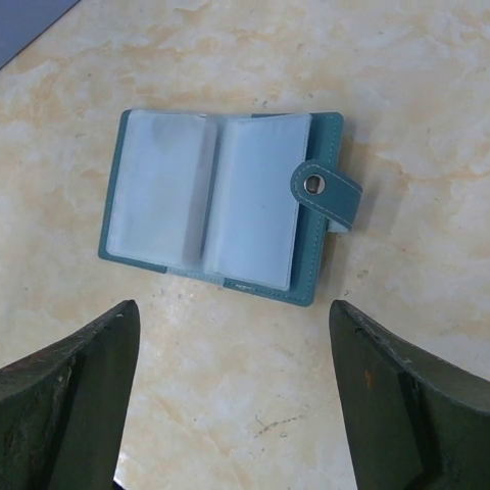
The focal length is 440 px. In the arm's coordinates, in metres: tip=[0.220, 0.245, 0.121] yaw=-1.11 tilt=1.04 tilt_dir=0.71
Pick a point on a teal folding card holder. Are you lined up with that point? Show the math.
Teal folding card holder: pixel (232, 193)
Spot straight below the gripper: (305, 306)
Gap right in the image ≈ -0.043 m
Gap up in the image ≈ 0.065 m
Image right, in the arm's axes = (cos(yaw), sin(yaw)) = (cos(-1.11), sin(-1.11)) = (0.445, -0.896)
Image up, in the arm's axes = (-sin(yaw), cos(yaw)) = (0.896, 0.445)
Move = gap right · image right + gap up · image up = -0.043 · (0.445, -0.896) + 0.065 · (0.896, 0.445) = (0.039, 0.067) m
Target = tip + move = (0.220, 0.245) + (0.039, 0.067) = (0.259, 0.312) m
Length of the move = √(0.039² + 0.067²) = 0.078 m
Lined up (within 0.02 m)? 0.078 ≥ 0.02, so no
